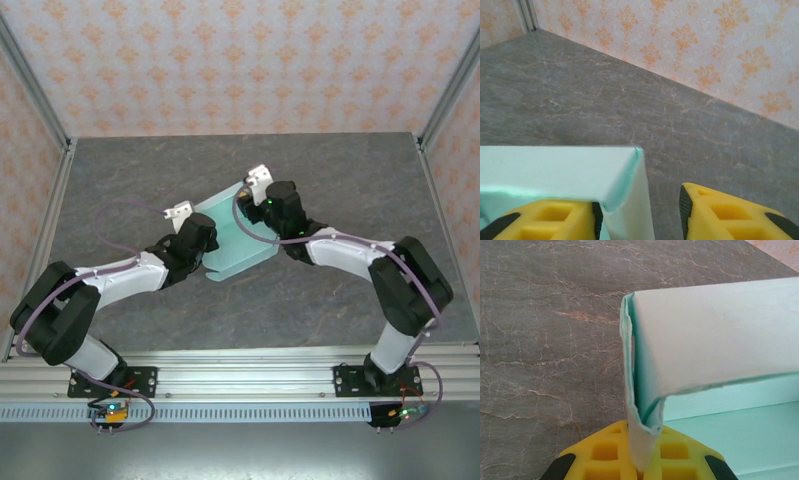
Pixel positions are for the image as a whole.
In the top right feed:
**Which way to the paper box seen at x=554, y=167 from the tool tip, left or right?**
The answer is left.

